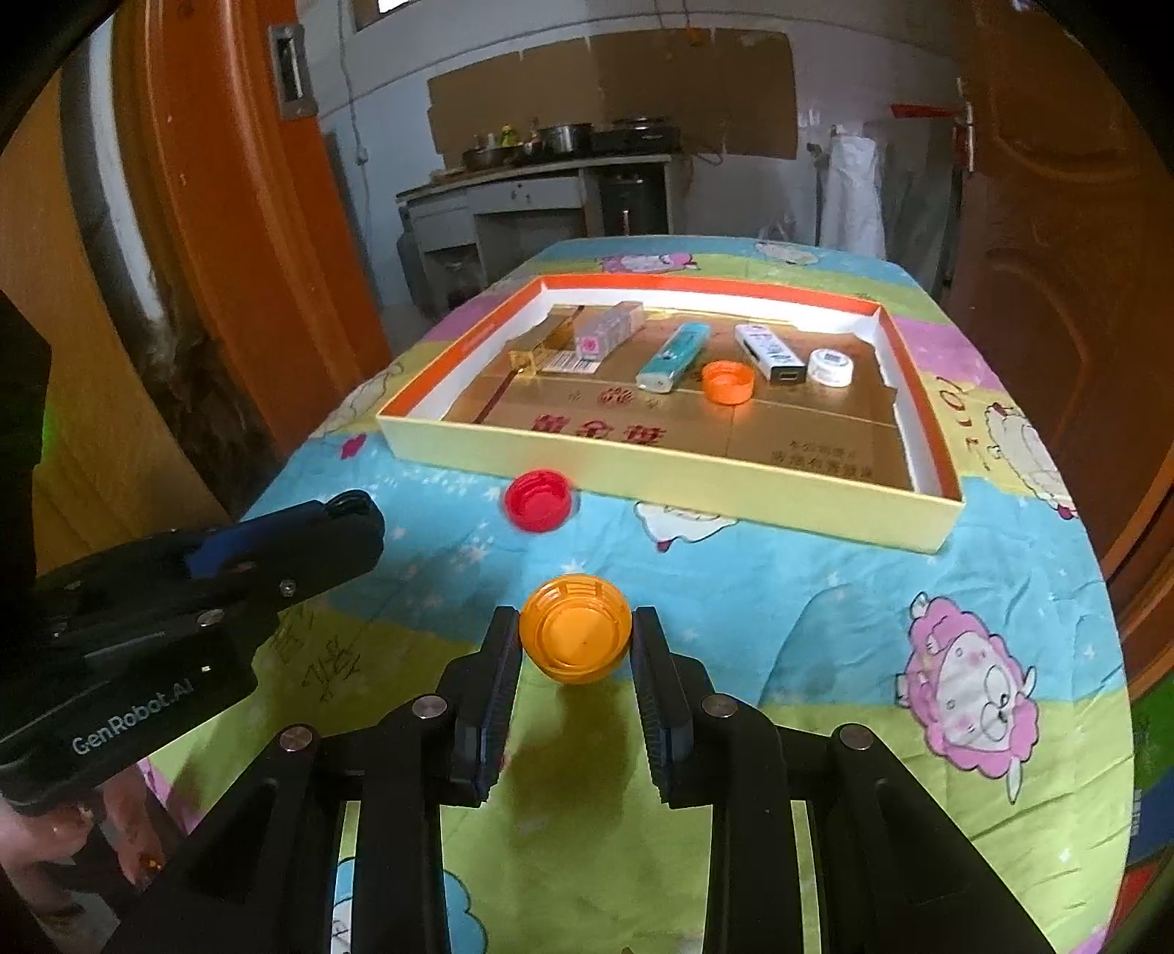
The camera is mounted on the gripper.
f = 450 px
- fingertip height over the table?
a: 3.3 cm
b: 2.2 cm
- a
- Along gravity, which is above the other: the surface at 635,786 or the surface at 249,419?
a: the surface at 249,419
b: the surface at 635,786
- a
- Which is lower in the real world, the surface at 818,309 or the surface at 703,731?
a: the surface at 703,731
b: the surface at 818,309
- b
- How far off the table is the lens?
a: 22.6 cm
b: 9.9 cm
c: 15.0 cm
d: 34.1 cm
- c
